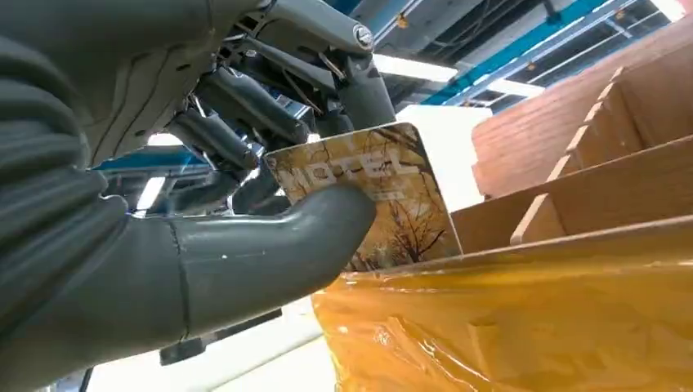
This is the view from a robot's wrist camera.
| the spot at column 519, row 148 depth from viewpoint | 22.7 centimetres |
